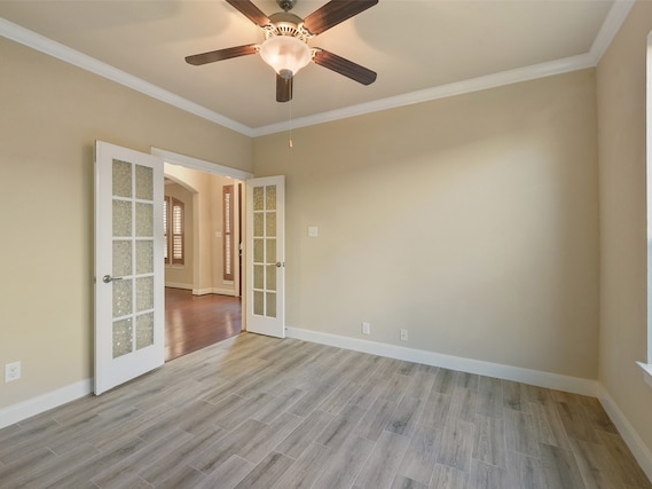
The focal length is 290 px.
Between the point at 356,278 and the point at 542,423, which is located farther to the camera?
the point at 356,278

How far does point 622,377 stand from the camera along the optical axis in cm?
191

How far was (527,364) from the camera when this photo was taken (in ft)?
8.46

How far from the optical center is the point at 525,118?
256 centimetres

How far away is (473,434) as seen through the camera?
6.38 ft

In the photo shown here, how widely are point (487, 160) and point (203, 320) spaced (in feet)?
14.8

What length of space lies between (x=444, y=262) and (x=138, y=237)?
2.99 meters

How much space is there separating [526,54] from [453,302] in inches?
87.8

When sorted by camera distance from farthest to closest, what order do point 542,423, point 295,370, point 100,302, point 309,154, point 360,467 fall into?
point 309,154
point 295,370
point 100,302
point 542,423
point 360,467

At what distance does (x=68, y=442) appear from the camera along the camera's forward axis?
192 cm

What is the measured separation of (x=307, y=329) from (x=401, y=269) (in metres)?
1.47

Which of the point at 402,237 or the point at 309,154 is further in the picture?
the point at 309,154

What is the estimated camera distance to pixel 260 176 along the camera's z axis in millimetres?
4072

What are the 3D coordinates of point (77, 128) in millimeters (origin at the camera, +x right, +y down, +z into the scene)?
(-2052, -955, 2424)

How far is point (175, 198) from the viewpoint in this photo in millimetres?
7390

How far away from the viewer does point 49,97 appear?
2.27 m

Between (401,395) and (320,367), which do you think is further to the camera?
(320,367)

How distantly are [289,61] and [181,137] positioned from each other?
201 centimetres

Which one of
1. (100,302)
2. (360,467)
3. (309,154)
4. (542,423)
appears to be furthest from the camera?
(309,154)

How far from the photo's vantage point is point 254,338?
3843 millimetres

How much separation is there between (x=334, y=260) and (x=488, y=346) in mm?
1832

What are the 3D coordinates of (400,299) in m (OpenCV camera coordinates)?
(0.81, 0.60, 3.12)

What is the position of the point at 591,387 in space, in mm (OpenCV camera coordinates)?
(2198, 1185, 2351)
